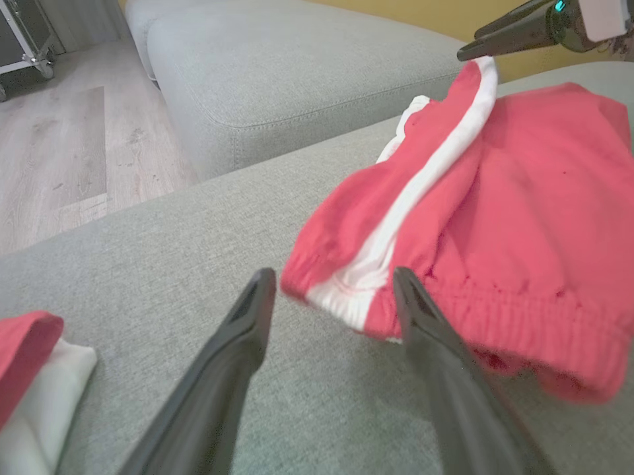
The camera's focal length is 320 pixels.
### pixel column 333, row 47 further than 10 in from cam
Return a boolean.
True

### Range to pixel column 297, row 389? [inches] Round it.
5 in

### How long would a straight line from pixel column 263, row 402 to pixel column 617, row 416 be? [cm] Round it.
13 cm

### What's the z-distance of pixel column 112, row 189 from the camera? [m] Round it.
1.00 m

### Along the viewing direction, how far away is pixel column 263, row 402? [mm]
125 mm

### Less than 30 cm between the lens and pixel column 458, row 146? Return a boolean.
True

